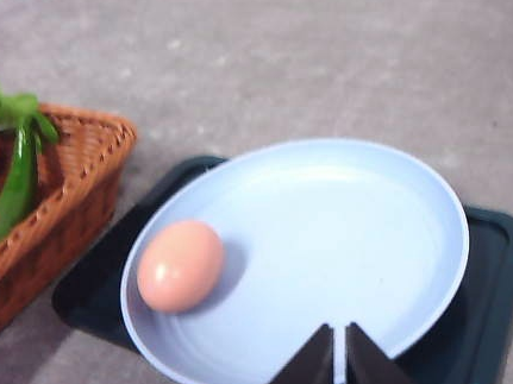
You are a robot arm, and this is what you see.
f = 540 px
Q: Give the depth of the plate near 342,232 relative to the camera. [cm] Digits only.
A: 34.1
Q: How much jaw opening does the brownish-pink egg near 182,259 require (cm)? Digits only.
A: 5.4
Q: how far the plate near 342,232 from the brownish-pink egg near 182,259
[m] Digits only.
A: 0.100
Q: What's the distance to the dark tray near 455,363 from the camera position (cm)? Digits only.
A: 27.1
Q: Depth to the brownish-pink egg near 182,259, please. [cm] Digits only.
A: 29.5
